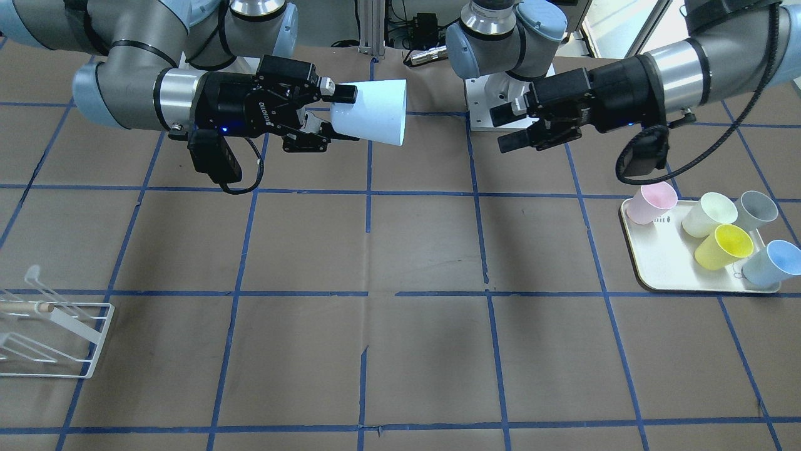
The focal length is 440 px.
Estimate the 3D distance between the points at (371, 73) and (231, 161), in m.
0.754
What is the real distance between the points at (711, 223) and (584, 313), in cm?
32.5
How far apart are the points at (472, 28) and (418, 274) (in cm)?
50.5
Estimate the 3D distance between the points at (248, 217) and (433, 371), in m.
0.496
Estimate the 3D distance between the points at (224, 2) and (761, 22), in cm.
90.5
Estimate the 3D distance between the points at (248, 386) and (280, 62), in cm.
55.1
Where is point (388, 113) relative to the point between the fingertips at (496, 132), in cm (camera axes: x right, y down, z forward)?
-13.1, -1.3, -3.6
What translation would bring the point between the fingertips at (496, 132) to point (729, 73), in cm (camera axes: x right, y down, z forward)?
21.7, -3.9, -9.2
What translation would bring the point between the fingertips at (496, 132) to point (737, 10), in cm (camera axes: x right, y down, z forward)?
21.9, -9.9, -9.9
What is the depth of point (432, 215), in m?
0.947
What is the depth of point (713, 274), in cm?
90.1
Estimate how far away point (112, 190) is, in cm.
93.9
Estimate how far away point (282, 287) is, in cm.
85.0
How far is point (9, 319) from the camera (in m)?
0.791
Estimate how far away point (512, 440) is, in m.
0.736
